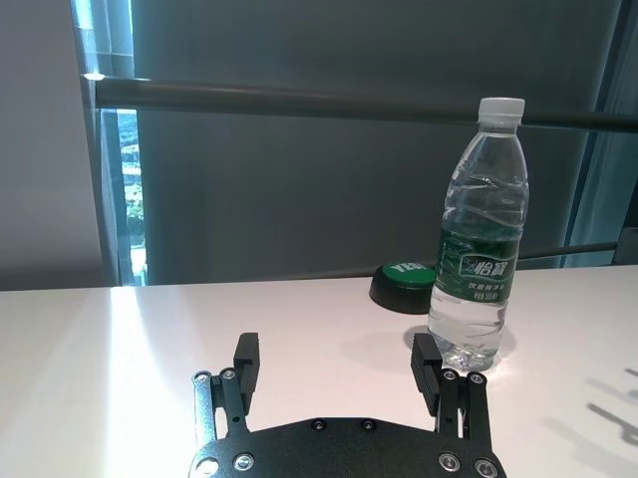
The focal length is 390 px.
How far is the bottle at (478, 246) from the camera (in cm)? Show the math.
Physical span ≈ 21.8 cm
Endpoints: (460, 369), (502, 97)
Span in the image = √((502 - 460)² + (369 - 97)²) = 275 px
Depth = focal length · physical span / span in the image = 390 · 21.8 / 275 = 30.9 cm
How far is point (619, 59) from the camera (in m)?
1.145
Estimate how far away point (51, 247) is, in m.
0.473
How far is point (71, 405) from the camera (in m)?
0.275
